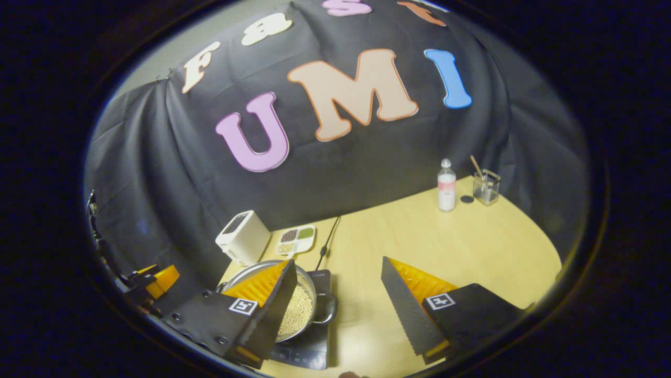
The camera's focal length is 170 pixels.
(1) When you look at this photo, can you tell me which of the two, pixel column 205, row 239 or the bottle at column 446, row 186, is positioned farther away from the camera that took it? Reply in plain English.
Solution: Of pixel column 205, row 239 and the bottle at column 446, row 186, the camera is farther from pixel column 205, row 239.
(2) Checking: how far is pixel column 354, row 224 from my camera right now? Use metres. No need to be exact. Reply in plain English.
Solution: The range from the camera to pixel column 354, row 224 is 0.61 metres.
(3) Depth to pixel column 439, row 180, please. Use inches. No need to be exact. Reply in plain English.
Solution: Pixel column 439, row 180 sits 18 inches from the camera.
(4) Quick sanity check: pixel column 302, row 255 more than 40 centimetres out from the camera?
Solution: Yes.
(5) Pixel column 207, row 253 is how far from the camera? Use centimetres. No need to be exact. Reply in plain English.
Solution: The camera is separated from pixel column 207, row 253 by 73 centimetres.
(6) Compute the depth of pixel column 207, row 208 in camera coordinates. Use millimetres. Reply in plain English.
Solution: The distance between the lens and pixel column 207, row 208 is 678 millimetres.
